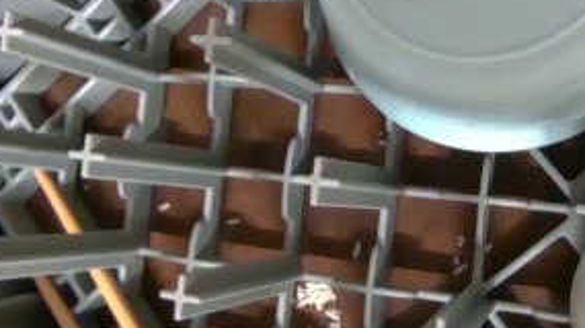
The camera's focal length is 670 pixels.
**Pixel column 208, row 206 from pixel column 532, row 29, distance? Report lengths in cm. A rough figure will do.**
16

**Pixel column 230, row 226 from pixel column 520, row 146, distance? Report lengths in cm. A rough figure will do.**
14

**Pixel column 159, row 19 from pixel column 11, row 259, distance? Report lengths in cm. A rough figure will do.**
12

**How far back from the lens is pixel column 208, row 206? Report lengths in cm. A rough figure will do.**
28

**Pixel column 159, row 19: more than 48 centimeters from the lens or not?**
no

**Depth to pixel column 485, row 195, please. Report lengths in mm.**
233

